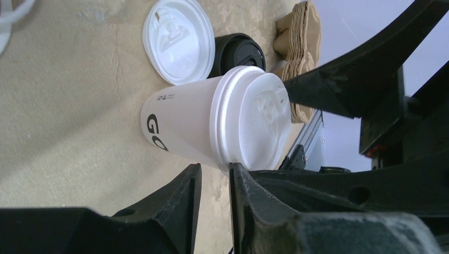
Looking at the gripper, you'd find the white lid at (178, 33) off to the left in this shot.
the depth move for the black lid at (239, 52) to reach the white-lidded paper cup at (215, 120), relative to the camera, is closer
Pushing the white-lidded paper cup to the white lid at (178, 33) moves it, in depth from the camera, farther
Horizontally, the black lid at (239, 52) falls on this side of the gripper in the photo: right
